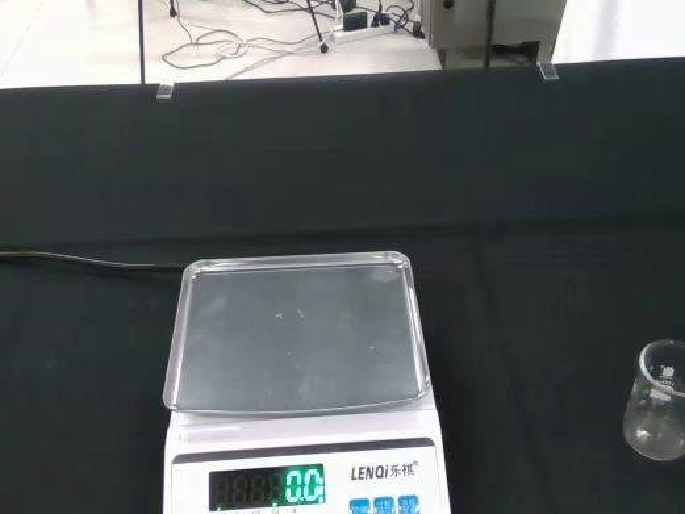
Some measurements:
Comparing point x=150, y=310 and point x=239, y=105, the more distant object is point x=239, y=105.
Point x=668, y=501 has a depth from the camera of 0.566 m.
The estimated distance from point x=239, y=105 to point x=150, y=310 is 0.366 m.
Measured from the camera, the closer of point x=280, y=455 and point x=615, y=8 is point x=280, y=455.
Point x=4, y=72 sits 2.709 m from the camera.
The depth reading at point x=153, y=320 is 0.712 m.
